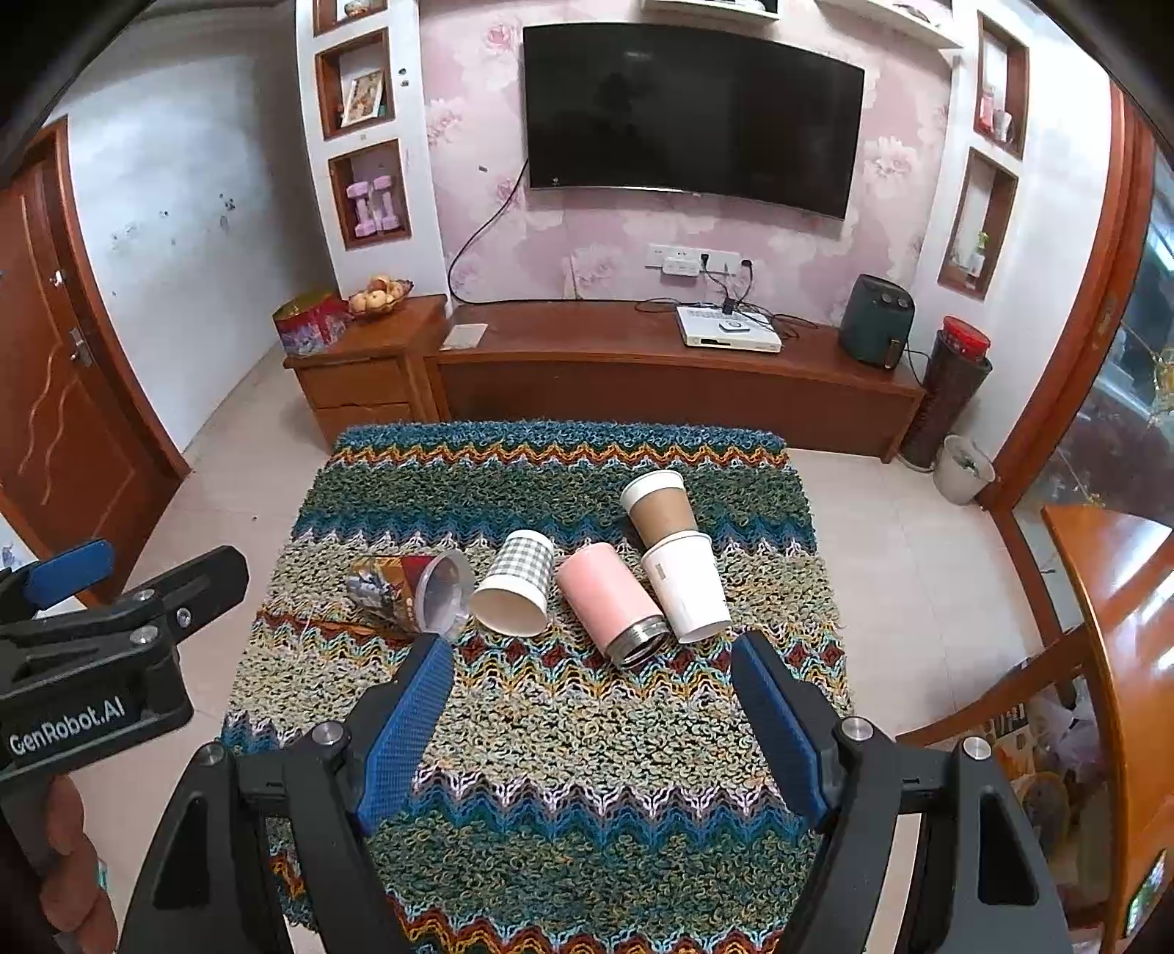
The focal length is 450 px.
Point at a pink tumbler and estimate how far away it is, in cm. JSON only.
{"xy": [609, 601], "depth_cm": 37.6}
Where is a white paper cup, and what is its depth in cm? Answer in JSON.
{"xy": [682, 568], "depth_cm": 39.0}
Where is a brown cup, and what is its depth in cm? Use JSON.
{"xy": [654, 498], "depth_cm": 44.2}
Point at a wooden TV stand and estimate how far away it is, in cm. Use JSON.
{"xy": [544, 359], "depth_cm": 130.2}
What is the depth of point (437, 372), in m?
1.36
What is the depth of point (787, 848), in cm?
27.8
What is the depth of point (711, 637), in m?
0.41
